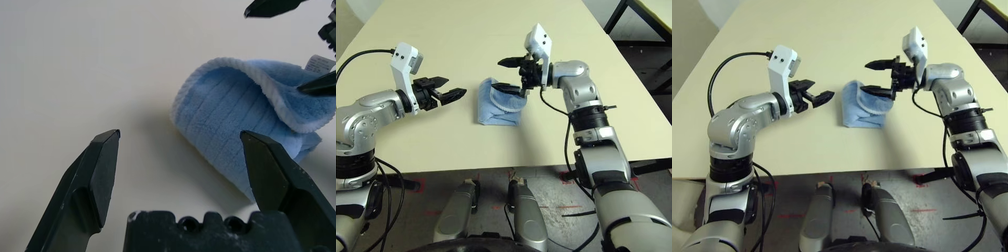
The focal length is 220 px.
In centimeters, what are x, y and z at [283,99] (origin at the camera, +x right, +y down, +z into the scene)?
(9.1, -2.1, 17.2)

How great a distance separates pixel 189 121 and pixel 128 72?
0.372 feet

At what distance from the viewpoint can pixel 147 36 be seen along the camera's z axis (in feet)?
1.039

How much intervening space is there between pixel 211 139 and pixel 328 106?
10.3cm

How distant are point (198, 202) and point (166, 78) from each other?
0.155 meters

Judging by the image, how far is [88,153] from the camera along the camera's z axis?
92mm

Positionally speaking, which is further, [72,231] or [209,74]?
[209,74]

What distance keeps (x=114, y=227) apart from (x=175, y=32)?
0.280 meters

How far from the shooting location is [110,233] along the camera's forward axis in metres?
0.175

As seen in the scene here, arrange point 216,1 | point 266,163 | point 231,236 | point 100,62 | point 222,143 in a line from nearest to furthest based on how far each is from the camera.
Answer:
point 231,236 < point 266,163 < point 222,143 < point 100,62 < point 216,1

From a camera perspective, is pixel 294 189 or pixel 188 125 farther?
pixel 188 125

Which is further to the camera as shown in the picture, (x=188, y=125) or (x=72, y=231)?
(x=188, y=125)

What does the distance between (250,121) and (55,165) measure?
0.178m

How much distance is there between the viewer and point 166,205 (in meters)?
0.196

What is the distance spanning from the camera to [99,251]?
0.168 metres

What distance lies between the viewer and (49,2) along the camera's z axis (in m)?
0.322

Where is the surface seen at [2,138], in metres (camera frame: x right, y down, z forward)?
(-0.155, 0.011, 0.202)

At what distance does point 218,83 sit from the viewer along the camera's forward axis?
20.4 centimetres

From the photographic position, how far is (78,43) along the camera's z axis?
0.937 ft

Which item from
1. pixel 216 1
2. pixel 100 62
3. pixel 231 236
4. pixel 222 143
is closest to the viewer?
pixel 231 236

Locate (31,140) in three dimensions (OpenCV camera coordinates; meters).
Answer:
(-0.129, 0.014, 0.205)

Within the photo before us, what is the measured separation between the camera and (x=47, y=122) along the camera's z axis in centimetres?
21.8

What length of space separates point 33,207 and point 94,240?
56 mm
